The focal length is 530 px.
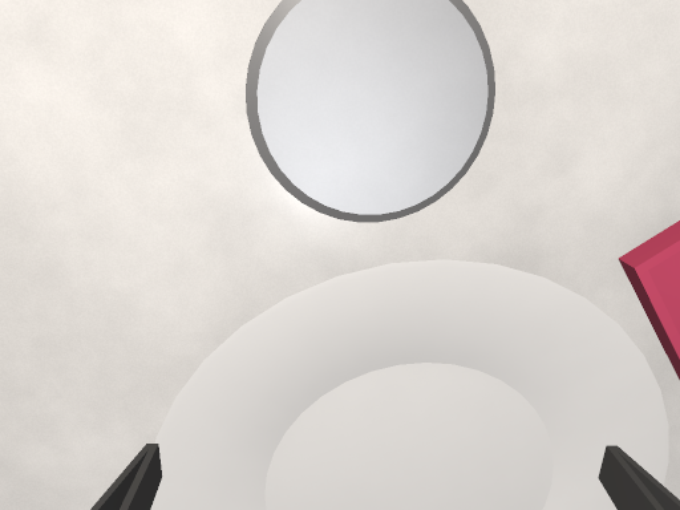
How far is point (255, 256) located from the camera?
22.7cm

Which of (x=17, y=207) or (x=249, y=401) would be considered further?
(x=249, y=401)

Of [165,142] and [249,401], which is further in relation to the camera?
[249,401]

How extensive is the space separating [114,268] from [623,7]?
0.229m

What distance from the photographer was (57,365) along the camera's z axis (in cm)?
23.6

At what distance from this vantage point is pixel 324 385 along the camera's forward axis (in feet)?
0.804

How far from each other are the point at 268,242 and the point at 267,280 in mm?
18

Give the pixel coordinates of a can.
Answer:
[369,102]

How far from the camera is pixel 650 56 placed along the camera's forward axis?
0.213 m

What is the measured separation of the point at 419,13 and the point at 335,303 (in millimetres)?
115

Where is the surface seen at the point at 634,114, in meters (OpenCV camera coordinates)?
(0.122, -0.058, 0.221)

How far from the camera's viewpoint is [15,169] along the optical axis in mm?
206

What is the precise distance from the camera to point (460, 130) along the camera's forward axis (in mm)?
181

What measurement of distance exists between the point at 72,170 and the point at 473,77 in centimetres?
15.5

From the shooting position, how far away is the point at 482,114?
18.0 cm

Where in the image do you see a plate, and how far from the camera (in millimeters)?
[415,399], 254 millimeters

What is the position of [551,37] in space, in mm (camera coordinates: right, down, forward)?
(83, -85, 208)

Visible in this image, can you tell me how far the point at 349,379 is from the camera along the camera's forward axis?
247 mm

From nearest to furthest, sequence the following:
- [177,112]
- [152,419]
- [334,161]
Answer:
[334,161] < [177,112] < [152,419]
